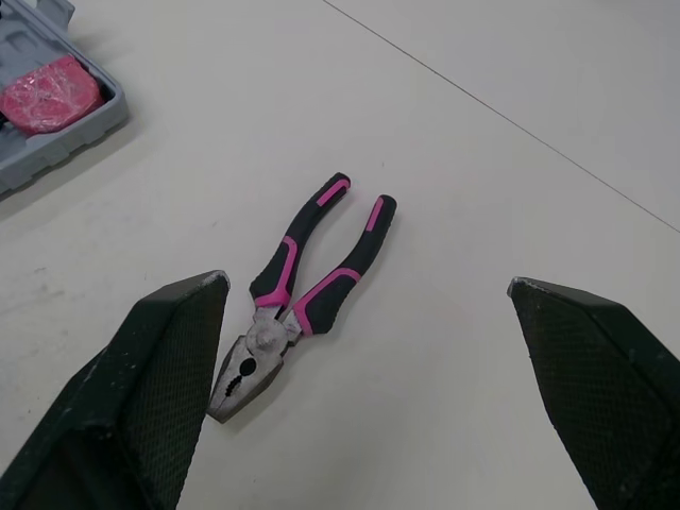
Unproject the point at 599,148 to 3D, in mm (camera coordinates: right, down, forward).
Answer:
(189, -79, 300)

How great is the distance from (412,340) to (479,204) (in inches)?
4.09

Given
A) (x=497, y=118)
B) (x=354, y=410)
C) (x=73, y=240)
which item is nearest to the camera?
(x=354, y=410)

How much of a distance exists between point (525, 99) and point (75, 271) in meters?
0.330

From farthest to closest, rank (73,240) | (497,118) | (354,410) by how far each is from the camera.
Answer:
(497,118) > (73,240) > (354,410)

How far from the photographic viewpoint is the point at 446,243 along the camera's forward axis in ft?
0.827

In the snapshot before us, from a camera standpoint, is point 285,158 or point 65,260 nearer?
point 65,260

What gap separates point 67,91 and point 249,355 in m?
0.212

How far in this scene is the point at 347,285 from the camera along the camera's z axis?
0.223 metres

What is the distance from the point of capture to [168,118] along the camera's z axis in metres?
0.285

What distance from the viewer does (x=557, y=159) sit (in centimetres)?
29.2

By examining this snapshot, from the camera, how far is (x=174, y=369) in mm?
70

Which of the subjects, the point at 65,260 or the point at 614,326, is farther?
the point at 65,260

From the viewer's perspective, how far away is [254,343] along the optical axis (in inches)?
8.08

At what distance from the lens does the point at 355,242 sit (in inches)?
9.80

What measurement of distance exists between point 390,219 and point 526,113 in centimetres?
15.5

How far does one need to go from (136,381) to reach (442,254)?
0.210m

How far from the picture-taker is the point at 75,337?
215 millimetres

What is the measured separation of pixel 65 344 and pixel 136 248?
6.2 cm

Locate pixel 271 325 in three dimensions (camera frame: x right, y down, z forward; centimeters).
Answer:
(-3.5, 3.5, 21.0)

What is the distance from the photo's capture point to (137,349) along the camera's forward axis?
0.064 meters

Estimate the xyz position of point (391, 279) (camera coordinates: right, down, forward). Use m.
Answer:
(0.029, 0.013, 0.239)

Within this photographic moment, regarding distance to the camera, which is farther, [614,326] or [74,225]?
[74,225]
